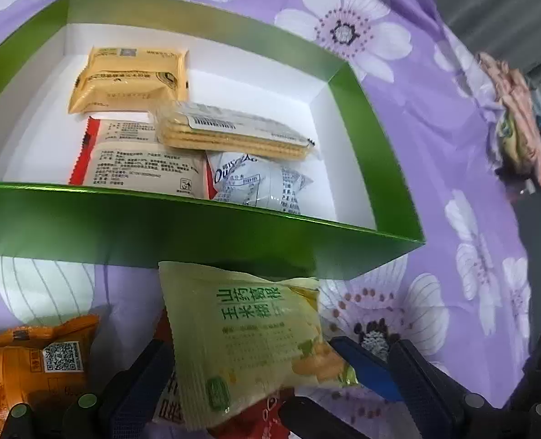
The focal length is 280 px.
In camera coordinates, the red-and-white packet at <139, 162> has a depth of 6.0 inches.
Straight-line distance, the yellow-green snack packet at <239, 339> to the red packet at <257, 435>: 1.8 inches.
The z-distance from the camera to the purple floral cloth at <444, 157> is 17.7 inches.
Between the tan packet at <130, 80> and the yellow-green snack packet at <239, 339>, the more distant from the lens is the tan packet.
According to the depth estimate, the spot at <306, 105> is 11.3 inches from the camera.
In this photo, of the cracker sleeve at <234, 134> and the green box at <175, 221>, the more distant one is the cracker sleeve.
